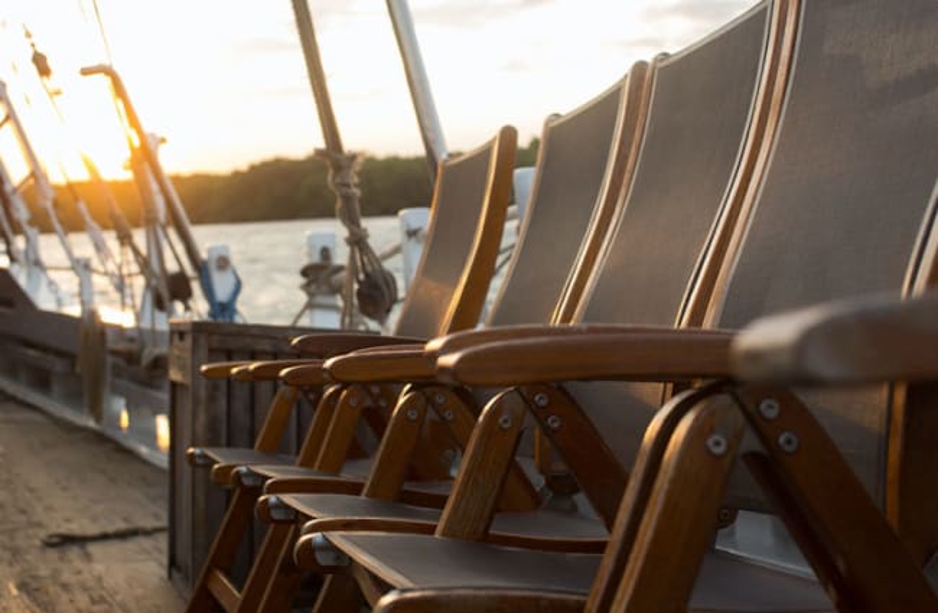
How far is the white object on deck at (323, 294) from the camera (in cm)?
519.1
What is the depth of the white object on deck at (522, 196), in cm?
327.1
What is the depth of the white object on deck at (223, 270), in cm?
624.2
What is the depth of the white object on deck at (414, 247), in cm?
401.6
